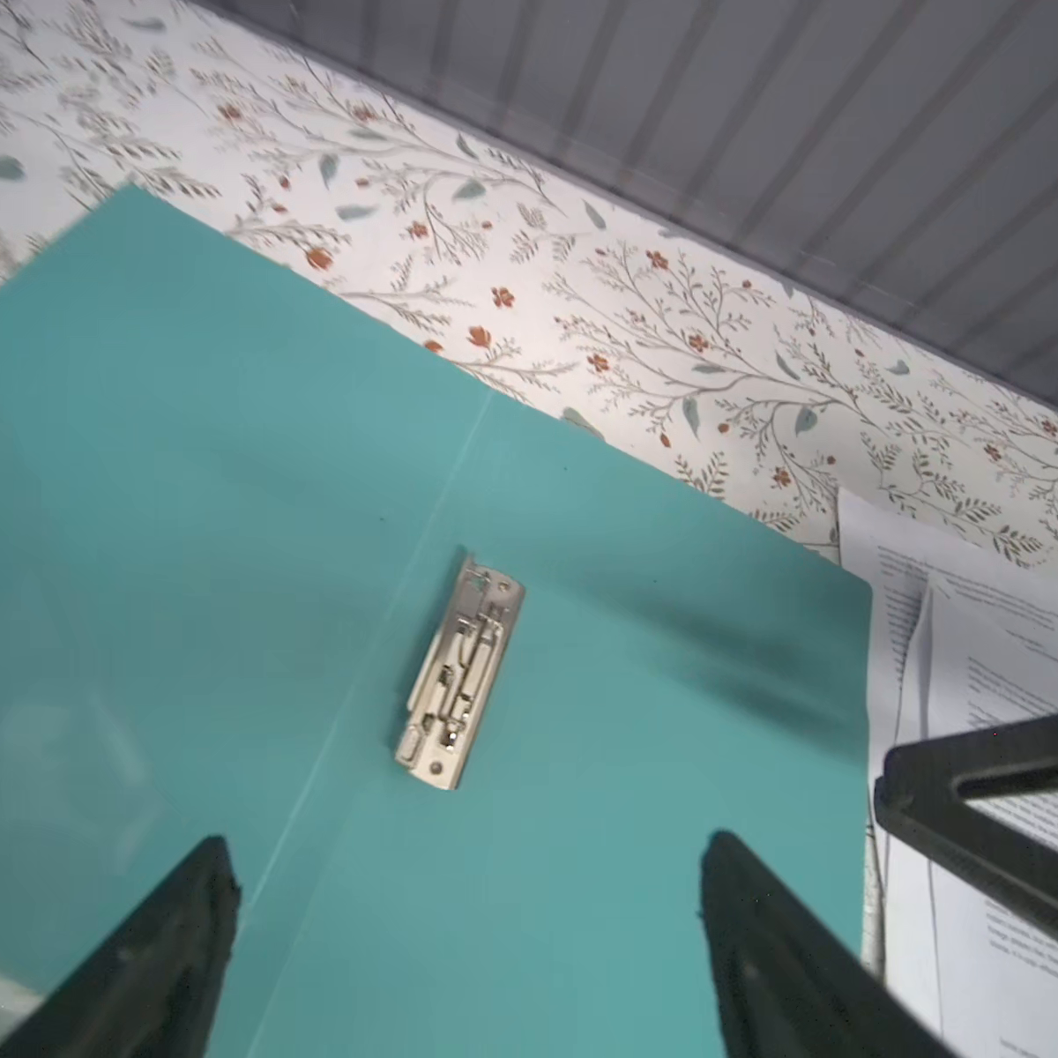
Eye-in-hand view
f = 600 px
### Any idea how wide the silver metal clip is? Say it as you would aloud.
Three centimetres.

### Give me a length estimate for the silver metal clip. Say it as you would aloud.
Nine centimetres.

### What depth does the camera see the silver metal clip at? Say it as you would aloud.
Twenty-seven centimetres.

